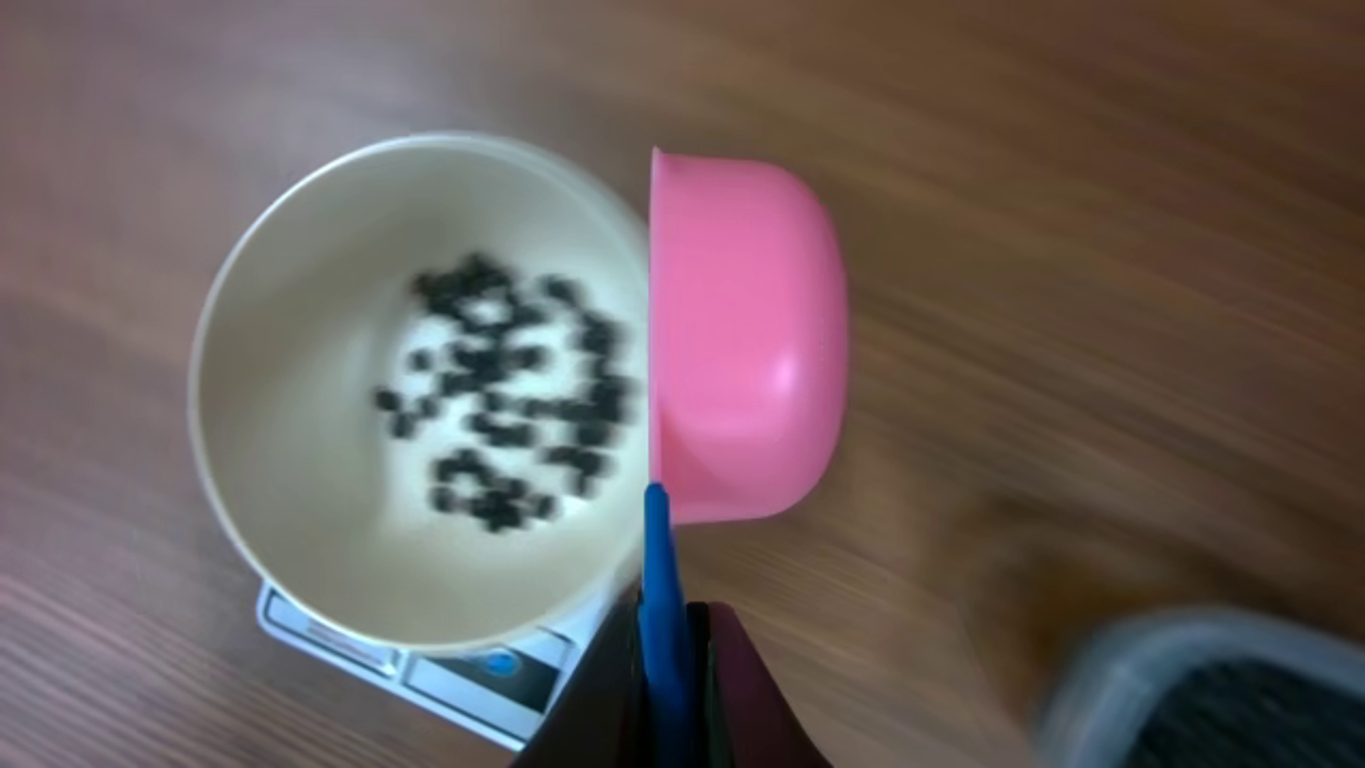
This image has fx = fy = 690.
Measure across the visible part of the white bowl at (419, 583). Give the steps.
Physical size ≈ 16.7 cm
Edge pixels: (415, 137), (421, 649)
Size in the image = √((421 − 415)² + (649 − 137)²) = 512 px
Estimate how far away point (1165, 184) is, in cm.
30.1
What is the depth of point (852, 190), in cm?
31.3
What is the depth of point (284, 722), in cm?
33.6
